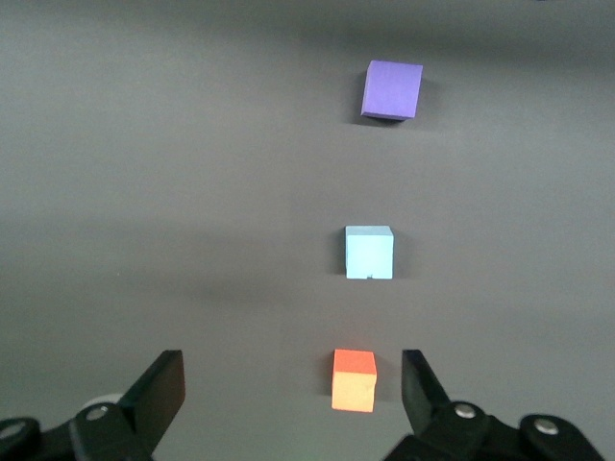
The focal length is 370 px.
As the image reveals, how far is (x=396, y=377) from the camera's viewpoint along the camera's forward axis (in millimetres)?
594

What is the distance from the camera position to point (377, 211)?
0.537 meters

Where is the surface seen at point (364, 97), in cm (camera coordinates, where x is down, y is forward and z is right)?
(-16.8, 46.2, 6.8)

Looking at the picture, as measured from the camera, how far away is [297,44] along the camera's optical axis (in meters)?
0.495

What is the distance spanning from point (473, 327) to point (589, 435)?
0.885 ft

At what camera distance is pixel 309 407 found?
24.25 inches

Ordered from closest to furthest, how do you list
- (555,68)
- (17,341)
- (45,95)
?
(555,68) → (45,95) → (17,341)

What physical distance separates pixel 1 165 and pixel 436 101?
2.117ft

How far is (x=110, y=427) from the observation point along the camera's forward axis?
0.101 metres

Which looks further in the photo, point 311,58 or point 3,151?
point 3,151

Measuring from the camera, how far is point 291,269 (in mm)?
565

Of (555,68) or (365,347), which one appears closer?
(555,68)

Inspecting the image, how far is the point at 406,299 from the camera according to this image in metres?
0.564

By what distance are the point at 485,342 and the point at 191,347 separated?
0.466 metres

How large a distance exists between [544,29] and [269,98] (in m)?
0.366

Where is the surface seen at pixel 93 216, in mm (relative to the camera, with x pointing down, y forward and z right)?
(-24, 566, -332)

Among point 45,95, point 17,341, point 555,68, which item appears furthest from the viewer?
point 17,341

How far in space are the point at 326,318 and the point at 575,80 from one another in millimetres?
473

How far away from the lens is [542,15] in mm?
468

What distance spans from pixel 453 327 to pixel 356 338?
14.9 cm

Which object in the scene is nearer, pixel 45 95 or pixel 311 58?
pixel 311 58

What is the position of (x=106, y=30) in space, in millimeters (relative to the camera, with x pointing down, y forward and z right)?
(-278, 506, -280)

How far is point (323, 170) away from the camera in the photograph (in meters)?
0.529
